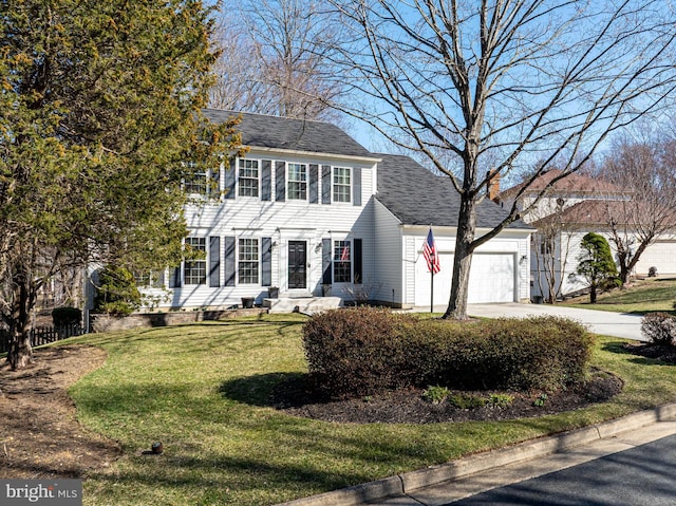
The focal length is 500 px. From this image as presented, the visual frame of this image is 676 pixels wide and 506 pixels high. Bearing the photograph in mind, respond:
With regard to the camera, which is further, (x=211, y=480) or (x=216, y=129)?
(x=216, y=129)

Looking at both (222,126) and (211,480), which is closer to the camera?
(211,480)

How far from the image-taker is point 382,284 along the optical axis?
64.3 feet

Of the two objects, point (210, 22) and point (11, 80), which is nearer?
point (11, 80)

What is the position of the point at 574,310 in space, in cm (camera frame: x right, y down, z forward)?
(857, 207, 1811)

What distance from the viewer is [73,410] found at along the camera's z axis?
21.9 feet

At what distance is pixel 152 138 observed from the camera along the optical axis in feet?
24.1

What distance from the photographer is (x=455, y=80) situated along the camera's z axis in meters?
11.0

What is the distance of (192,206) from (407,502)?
47.8 feet

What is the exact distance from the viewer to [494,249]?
20.5 m

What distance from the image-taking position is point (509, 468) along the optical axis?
498 centimetres

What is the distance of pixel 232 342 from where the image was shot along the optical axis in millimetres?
11406

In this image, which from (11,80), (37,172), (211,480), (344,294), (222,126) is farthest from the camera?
(344,294)

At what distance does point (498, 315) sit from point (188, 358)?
10446mm

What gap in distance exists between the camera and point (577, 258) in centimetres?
2473

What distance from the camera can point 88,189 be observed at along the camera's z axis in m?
6.57

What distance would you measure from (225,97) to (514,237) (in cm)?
1697

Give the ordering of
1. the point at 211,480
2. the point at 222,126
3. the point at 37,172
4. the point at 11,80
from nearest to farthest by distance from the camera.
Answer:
1. the point at 211,480
2. the point at 37,172
3. the point at 11,80
4. the point at 222,126

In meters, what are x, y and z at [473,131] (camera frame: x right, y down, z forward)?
(3.00, -2.69, 11.05)

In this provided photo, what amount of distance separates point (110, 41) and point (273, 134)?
40.4 feet

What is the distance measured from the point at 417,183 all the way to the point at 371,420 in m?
17.7

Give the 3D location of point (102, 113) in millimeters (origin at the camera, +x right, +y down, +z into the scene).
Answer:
(-3622, -2149, 7691)

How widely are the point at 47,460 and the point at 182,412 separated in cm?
185
